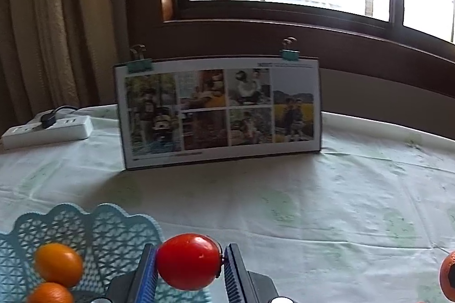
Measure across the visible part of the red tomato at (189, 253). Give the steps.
True span ≈ 2.4 cm
Opposite edges: (189, 233), (189, 290)
Span in pixels = 290 - 233 = 57 px
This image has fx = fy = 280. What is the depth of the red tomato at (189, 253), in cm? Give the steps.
Depth = focal length * true span / span in pixels = 280 * 2.4 / 57 = 11.8 cm
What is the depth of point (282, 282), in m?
0.225
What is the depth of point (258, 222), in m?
0.287
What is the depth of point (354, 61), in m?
0.630
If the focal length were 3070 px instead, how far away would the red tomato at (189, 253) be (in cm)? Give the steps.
Depth = focal length * true span / span in pixels = 3070 * 2.4 / 57 = 129.3 cm
